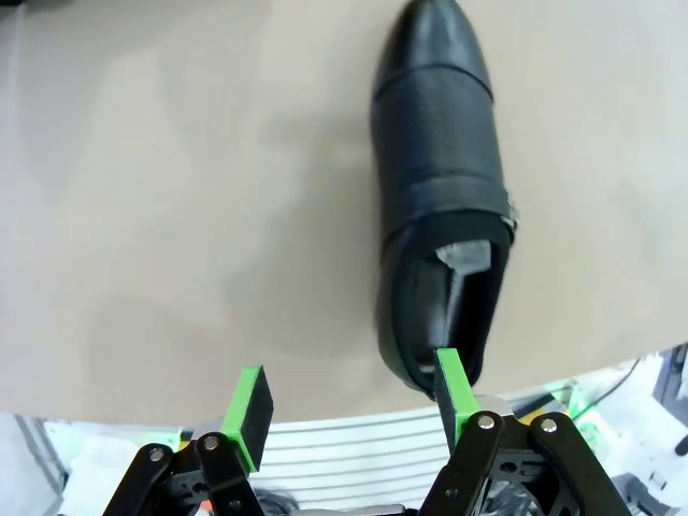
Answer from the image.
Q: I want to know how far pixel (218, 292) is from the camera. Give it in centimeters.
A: ~28.3 cm
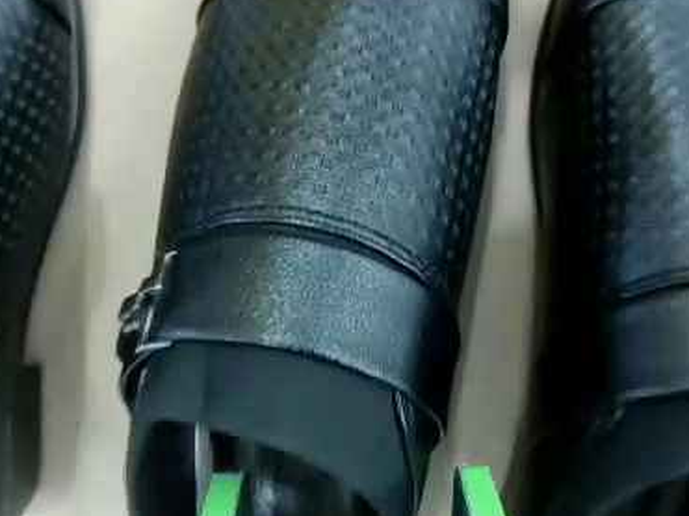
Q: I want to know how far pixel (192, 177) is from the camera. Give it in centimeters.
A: ~14.7 cm
